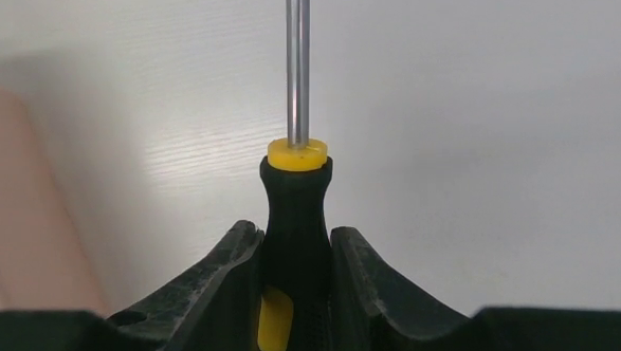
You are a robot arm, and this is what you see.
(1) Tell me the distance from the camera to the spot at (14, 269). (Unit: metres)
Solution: 0.299 m, roughly.
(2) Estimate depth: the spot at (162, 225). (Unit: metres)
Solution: Somewhere near 0.404 m.
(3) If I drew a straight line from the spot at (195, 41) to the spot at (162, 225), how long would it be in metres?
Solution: ~0.164 m
